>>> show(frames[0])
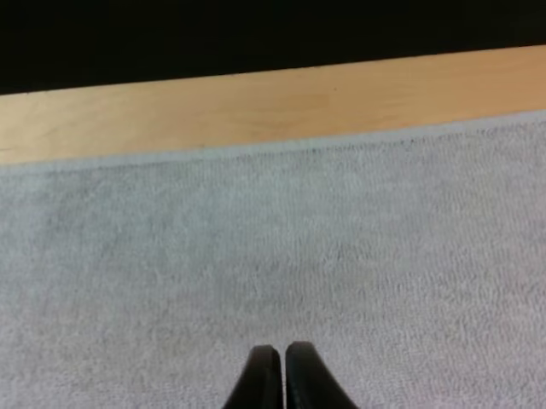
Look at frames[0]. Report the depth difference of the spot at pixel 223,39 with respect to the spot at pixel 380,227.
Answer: 5.2 cm
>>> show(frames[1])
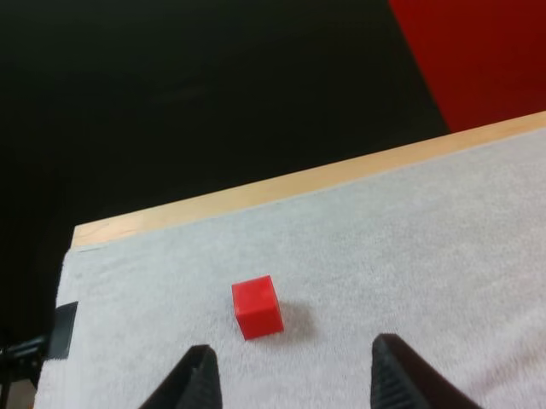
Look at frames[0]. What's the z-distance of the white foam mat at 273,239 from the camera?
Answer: 25.5 cm
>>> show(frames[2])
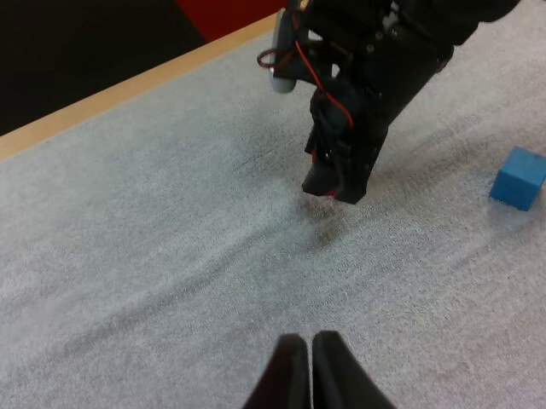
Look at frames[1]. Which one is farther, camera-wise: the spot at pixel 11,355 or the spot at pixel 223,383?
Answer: the spot at pixel 11,355
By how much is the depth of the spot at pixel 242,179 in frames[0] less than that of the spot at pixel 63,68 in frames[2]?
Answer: 58.4 cm
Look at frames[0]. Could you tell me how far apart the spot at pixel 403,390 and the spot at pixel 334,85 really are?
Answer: 16.1 cm
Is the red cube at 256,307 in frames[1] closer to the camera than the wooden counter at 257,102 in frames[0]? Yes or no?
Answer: no
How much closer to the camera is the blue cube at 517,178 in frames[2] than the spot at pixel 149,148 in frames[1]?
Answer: 37.3 cm
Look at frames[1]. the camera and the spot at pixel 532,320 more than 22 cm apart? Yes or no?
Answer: yes
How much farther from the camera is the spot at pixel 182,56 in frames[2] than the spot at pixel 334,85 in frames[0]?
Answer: 45.1 cm
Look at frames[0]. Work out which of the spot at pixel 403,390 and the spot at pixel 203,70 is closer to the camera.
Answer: the spot at pixel 403,390
